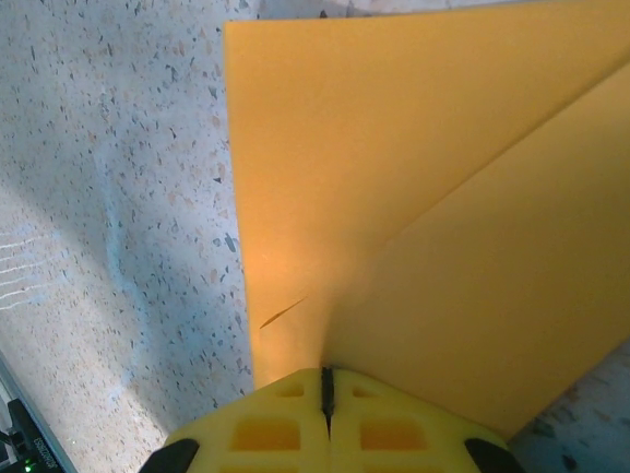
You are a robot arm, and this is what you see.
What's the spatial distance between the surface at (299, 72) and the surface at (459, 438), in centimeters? Around 6.5 centimeters
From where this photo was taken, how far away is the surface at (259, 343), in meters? Around 0.107 meters
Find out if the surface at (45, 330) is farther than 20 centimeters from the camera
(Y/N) Y
